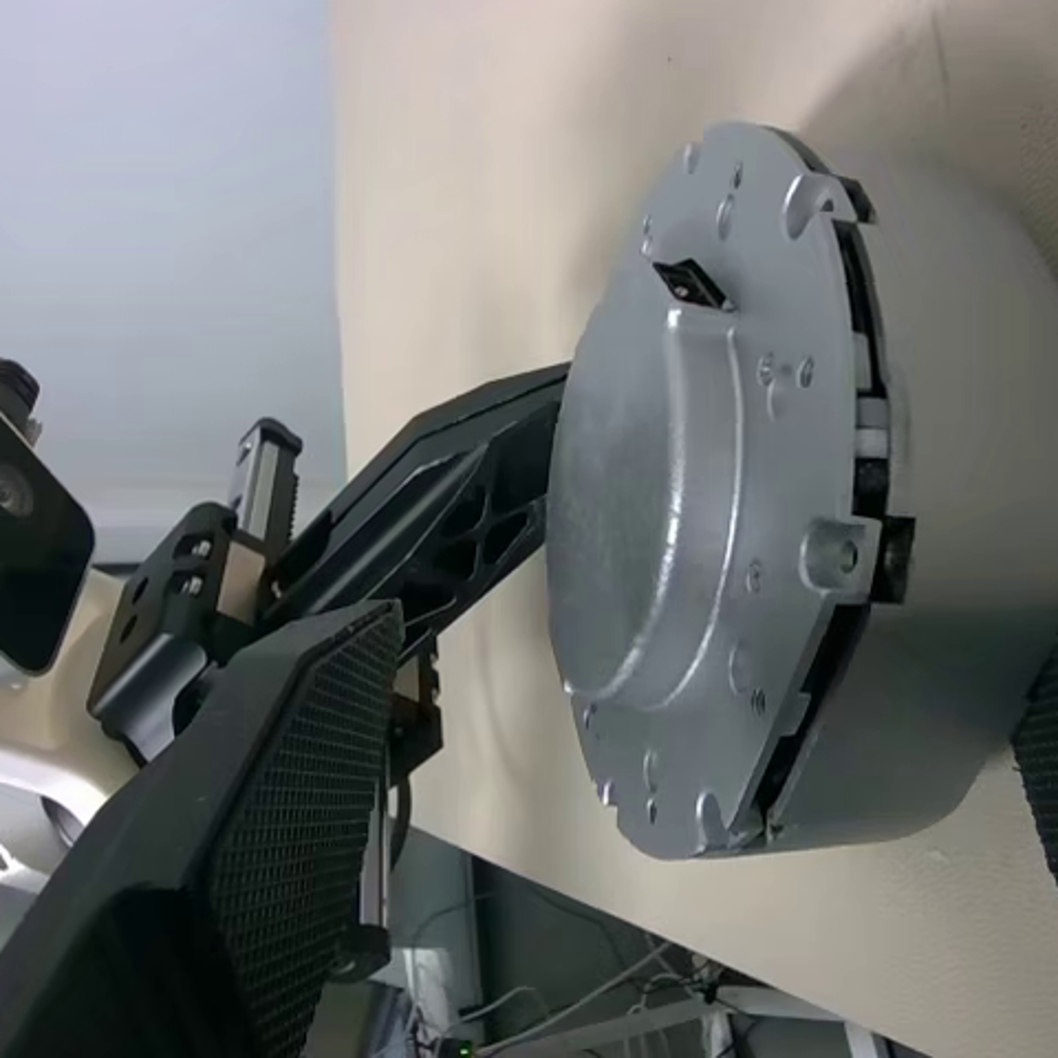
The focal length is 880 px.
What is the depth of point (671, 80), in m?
0.19
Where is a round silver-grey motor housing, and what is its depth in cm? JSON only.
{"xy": [821, 486], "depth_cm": 7.4}
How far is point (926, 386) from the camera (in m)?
0.07
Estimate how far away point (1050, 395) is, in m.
0.07
